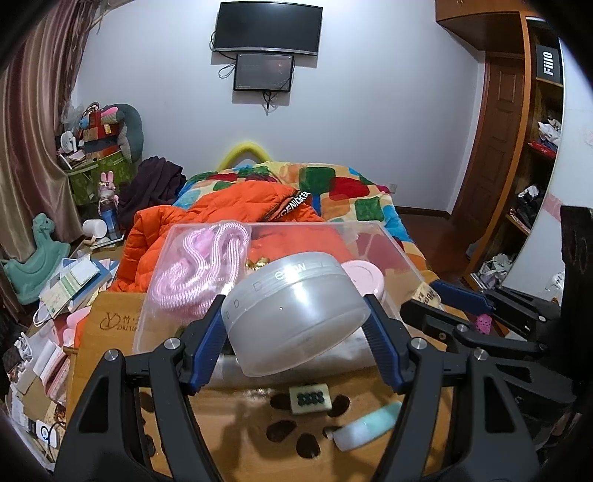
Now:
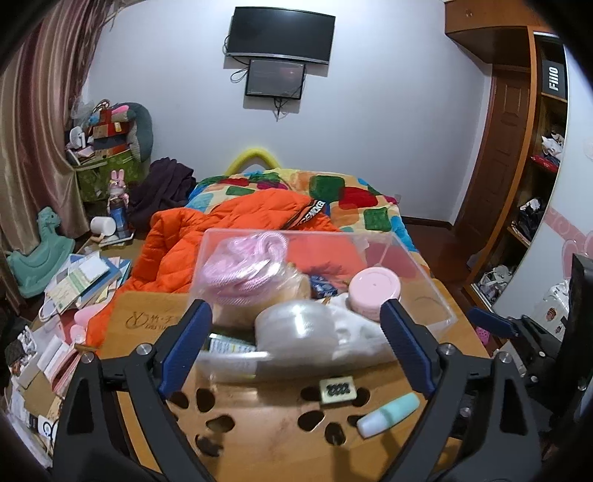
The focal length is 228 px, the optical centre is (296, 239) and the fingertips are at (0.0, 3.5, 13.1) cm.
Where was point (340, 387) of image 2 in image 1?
[312, 396]
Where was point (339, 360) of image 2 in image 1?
[312, 366]
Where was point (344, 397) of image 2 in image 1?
[318, 407]
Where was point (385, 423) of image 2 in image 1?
[366, 436]
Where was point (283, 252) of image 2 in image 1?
[245, 244]
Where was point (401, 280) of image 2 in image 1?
[387, 273]
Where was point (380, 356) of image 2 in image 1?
[359, 361]
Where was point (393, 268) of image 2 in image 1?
[376, 260]
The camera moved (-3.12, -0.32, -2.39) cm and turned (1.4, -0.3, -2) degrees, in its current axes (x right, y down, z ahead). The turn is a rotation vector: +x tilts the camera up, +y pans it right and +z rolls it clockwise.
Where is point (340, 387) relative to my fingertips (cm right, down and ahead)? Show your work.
In image 1: (312, 396)
Lens distortion: too large to triangulate
Depth by eye: about 17.9 cm
Right of the camera: about 4.1 cm
Down from the camera: about 13.9 cm
From the fingertips = (right, down, depth) - fingertips = (4.1, 13.9, 17.9) - (0.0, 3.5, 13.1) = (4.1, 10.4, 4.8) cm
Would the fingertips close on that exact spot? no
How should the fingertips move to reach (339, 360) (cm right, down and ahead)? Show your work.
In image 1: (312, 366)
Lens distortion: too large to triangulate
Depth by eye: about 18.4 cm
Right of the camera: about 3.9 cm
Down from the camera: about 11.0 cm
From the fingertips = (right, down, depth) - fingertips = (3.9, 11.0, 18.4) - (0.0, 3.5, 13.1) = (3.9, 7.5, 5.3) cm
Would the fingertips close on that exact spot? no
